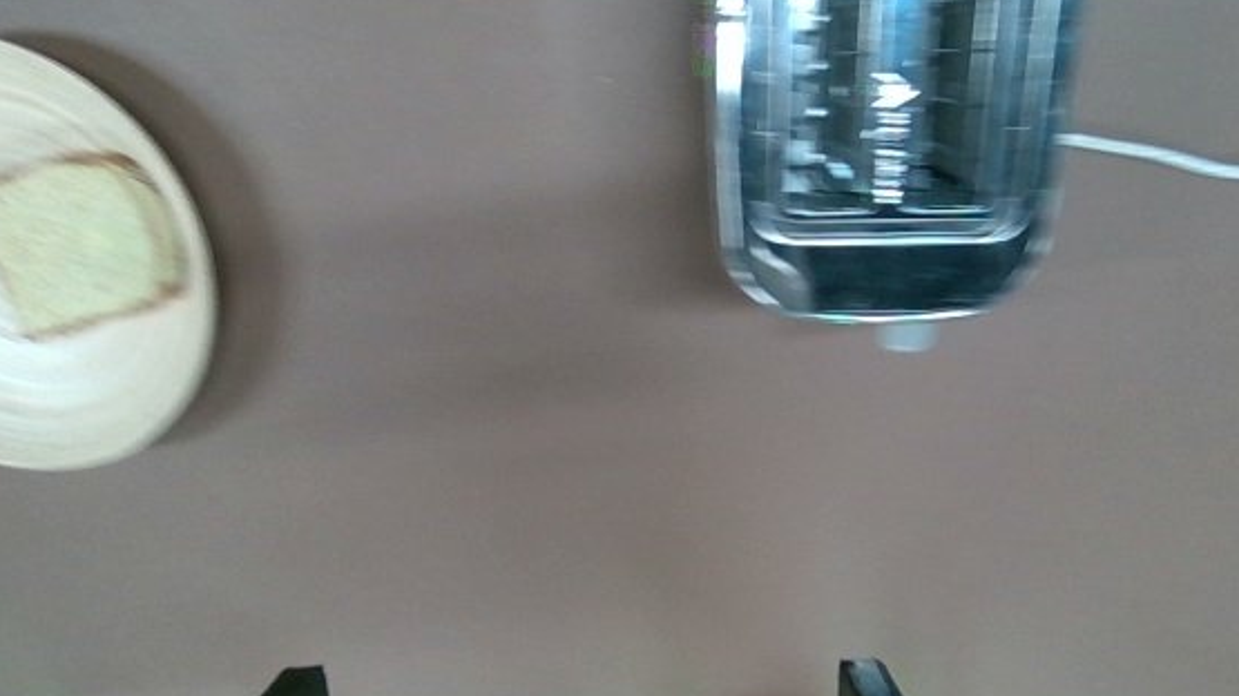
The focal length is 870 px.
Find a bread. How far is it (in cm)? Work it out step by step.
Location: (79, 237)
Edge pixels: (52, 159), (100, 319)
Span in the image = sqrt((100 - 52)^2 + (319 - 159)^2) = 167 px
True span ≈ 11.1 cm
Distance = focal length * true span / span in the image = 870 * 11.1 / 167 = 57.8 cm
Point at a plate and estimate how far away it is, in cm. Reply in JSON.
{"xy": [72, 400], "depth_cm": 63.0}
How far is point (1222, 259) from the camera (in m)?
0.57
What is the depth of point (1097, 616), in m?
0.67
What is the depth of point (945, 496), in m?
0.64
